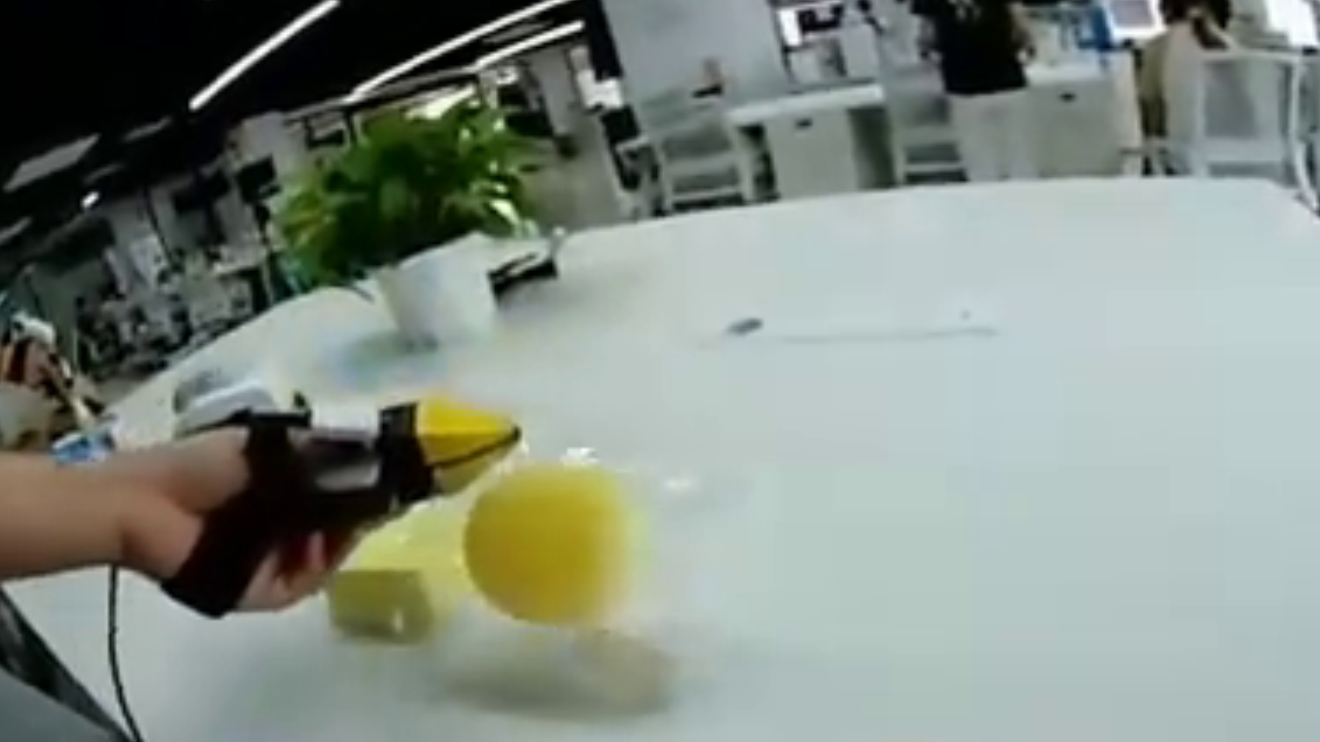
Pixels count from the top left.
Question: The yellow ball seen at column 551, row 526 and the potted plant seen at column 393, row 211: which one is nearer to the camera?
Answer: yellow ball

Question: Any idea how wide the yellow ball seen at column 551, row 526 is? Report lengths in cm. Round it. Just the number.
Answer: 7

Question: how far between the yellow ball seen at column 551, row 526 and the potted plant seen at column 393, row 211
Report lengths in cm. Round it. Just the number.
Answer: 65

